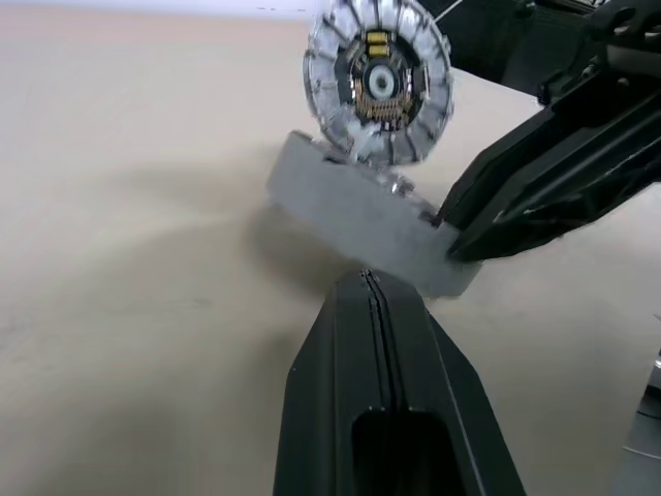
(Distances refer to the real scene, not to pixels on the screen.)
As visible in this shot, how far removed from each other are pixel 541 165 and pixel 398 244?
50 millimetres

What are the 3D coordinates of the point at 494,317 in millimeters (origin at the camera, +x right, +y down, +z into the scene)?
(75, 31, 184)

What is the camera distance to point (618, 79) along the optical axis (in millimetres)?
128

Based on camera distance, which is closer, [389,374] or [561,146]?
[389,374]

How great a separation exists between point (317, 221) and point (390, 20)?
77 millimetres

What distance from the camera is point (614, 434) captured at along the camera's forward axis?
15.0 centimetres

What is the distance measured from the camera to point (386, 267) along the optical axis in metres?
0.14

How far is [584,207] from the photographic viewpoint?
0.365 ft

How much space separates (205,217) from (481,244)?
0.429 feet

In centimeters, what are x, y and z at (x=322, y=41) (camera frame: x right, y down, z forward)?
(-0.2, -7.5, 14.6)

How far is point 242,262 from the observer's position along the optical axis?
17.7 cm

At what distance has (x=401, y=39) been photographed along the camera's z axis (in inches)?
5.81

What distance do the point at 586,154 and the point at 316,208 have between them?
0.274 ft

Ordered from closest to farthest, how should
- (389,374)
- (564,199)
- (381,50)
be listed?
(389,374) < (564,199) < (381,50)

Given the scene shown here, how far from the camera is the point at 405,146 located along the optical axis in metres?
0.16

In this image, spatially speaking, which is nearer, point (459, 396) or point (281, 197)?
point (459, 396)

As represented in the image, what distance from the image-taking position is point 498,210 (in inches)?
4.70

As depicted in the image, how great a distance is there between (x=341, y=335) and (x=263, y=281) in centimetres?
10.7

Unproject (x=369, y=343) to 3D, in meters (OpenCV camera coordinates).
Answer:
(0.006, 0.015, 0.066)

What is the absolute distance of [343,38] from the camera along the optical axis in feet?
0.48

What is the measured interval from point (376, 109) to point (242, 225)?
8.4 cm

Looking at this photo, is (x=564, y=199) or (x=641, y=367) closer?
(x=564, y=199)

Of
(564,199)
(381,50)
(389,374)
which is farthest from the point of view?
(381,50)
